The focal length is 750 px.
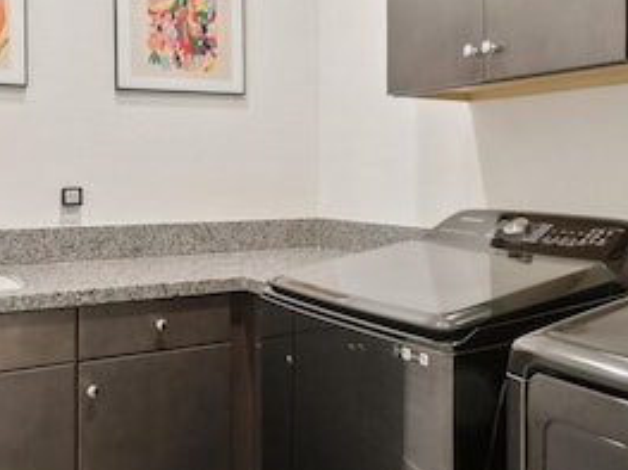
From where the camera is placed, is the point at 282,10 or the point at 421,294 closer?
the point at 421,294

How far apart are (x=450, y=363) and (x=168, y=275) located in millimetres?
1343

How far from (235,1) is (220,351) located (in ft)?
4.57

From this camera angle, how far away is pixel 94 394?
2.27m

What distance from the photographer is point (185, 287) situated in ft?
7.73

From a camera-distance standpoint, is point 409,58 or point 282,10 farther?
point 282,10

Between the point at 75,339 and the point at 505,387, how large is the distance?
1.36 m

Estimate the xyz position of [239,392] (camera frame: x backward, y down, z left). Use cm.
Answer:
(-248, 48, 23)

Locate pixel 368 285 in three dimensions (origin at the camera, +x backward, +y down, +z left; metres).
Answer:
(-1.66, 0.10, -0.12)

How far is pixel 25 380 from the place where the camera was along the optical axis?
2.19 m

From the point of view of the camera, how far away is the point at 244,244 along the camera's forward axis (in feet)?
10.0

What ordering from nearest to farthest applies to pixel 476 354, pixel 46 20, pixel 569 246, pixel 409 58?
pixel 476 354 < pixel 569 246 < pixel 409 58 < pixel 46 20

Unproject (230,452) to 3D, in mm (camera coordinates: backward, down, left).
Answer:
(-2500, 667, 254)

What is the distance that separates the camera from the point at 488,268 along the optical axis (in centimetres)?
169

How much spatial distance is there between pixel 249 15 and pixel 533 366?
2238 mm

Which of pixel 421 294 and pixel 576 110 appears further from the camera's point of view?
pixel 576 110

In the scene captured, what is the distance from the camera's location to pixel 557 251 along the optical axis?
1.76 meters

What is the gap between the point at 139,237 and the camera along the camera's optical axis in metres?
2.84

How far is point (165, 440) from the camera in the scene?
2.40 meters

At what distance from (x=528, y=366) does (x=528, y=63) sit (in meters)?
0.79

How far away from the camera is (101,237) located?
2.76 meters

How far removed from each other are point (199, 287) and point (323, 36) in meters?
1.30

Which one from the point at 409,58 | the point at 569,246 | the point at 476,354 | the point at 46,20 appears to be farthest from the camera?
the point at 46,20
